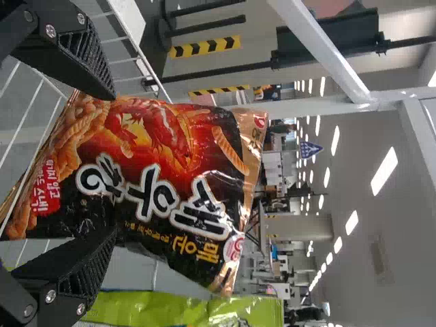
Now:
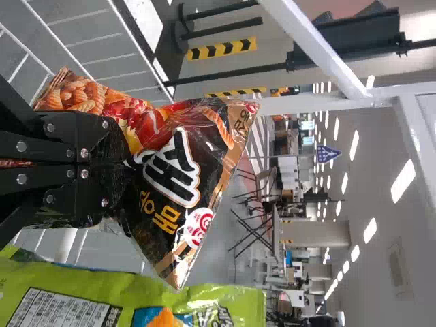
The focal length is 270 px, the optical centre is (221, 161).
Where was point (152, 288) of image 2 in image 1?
[173, 306]
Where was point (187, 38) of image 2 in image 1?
[170, 36]
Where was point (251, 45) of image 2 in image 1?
[234, 43]
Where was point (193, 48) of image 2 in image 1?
[176, 46]
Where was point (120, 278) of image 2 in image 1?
[138, 297]
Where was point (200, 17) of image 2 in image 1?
[183, 14]
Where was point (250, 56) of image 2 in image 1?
[234, 55]
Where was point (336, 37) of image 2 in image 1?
hidden
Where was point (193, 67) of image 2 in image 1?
[177, 64]
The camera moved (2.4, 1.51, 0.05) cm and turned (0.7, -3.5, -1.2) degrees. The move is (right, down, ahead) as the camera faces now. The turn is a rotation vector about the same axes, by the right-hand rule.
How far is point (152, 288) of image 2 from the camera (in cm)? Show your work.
Same point in image 1: (173, 306)
Lens distortion: small
Without the rotation = (173, 306) rotated by (-0.7, 3.5, 1.2) degrees = (187, 308)
Parallax in x = 187 − 152 = 35 px
Pixels from centre = 187 − 221 = -34 px
Depth = (focal length × move right − pixels from centre × move ahead) ÷ parallax = (270 × 2.4 − (-34) × 0.05) ÷ 35 = (648 − (-1.7)) ÷ 35 = 649.7 ÷ 35 = 18.6 cm
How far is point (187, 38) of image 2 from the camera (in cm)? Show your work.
Same point in image 1: (170, 36)
Lens distortion: small
Without the rotation = (170, 36) rotated by (-0.7, 3.5, 1.2) degrees = (190, 40)
Parallax in x = 190 − 187 = 3 px, too small to triangulate
Depth ≈ 289.6 cm
